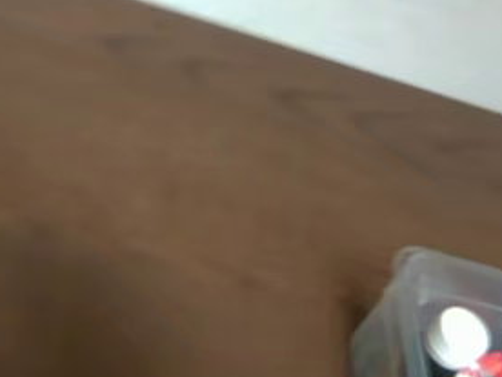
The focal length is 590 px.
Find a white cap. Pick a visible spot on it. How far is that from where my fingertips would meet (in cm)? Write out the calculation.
Where the fingertips would meet: at (208, 316), depth: about 9.5 cm
White cap: at (457, 339), depth: about 33.5 cm
Forward = object depth - fingertip depth = 33.5 - 9.5 = 24.0 cm
Right of the fingertips: about 13.9 cm
Down from the fingertips: about 9.8 cm
Straight-line distance = sqrt(forward^2 + right^2 + down^2) = sqrt(24.0^2 + 13.9^2 + 9.8^2) = 29.4 cm
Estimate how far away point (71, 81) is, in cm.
56.3
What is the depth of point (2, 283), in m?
0.40
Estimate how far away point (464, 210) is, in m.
0.60
